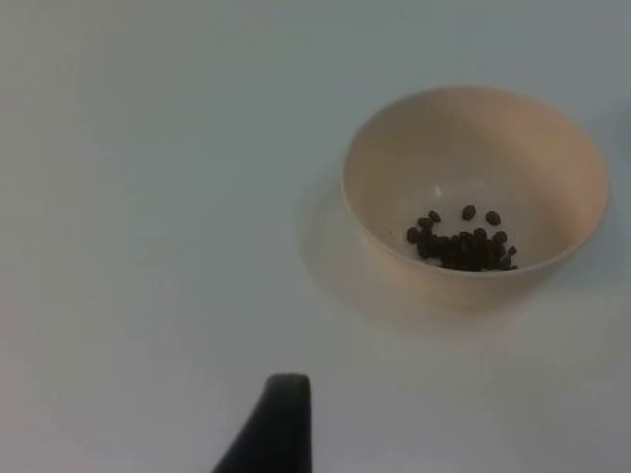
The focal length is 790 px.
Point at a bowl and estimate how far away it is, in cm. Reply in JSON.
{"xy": [479, 138], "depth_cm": 50.2}
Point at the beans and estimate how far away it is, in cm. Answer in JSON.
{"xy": [462, 244], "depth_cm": 49.0}
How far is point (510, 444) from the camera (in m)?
0.411
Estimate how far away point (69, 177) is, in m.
0.554
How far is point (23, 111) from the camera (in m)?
0.601
